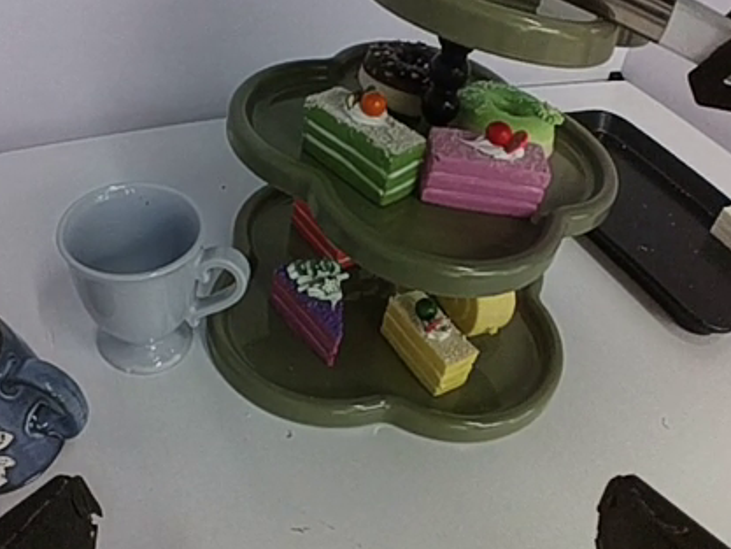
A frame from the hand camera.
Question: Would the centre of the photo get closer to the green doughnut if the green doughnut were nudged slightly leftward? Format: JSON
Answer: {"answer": "yes"}

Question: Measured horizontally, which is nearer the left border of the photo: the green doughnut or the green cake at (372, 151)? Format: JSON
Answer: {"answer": "the green cake"}

